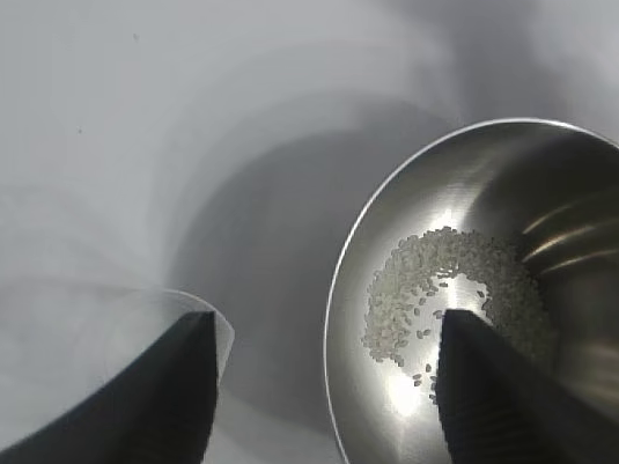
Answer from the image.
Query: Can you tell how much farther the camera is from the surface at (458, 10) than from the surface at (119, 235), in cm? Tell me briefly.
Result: 6.2 cm, approximately.
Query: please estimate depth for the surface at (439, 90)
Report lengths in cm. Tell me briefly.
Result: 37.3 cm from the camera.
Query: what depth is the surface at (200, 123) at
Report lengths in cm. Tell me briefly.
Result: About 33.8 cm.
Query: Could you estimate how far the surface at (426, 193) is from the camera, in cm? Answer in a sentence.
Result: It's roughly 34.2 cm from the lens.
